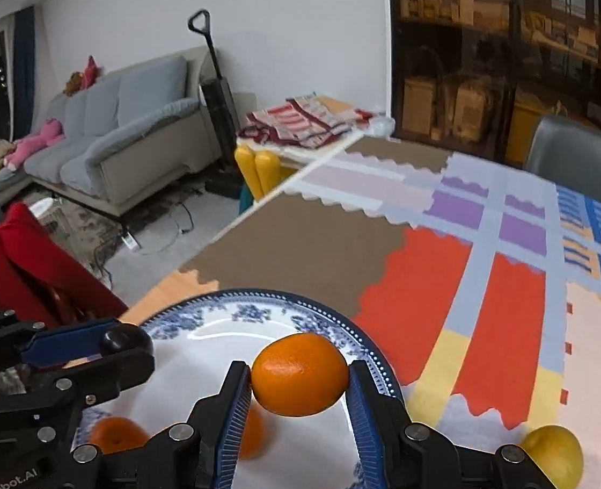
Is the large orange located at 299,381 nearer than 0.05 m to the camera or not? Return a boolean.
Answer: false
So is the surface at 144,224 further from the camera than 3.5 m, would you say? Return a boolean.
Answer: false
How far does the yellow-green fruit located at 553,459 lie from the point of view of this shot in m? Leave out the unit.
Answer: 0.102
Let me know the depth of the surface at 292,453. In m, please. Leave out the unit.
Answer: 0.161
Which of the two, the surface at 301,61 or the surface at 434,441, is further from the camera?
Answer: surface at 301,61
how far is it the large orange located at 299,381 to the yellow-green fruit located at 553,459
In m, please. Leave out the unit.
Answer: 0.140
